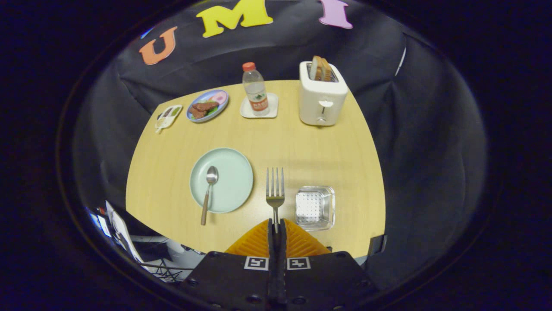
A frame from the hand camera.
Q1. Which lies at a shorter distance from the camera: the toaster located at (x=322, y=93) or the table located at (x=302, y=147)?
A1. The toaster.

Q2. Give me the range from the camera to the spoon located at (x=208, y=192).
A2. Around 33.9 cm.

Q3. The plate located at (x=221, y=180) and the surface at (x=230, y=120): which of them is farther from the lens?
A3. The surface at (x=230, y=120).

Q4. Is the surface at (x=366, y=131) at a shallower depth than the surface at (x=264, y=77)?
A4. Yes.

Q5. Depth reading at the surface at (x=262, y=125)?
A5. Around 46.0 cm.

Q6. Which is the more distant of the surface at (x=271, y=72) and the surface at (x=211, y=212)?
A6. The surface at (x=271, y=72).

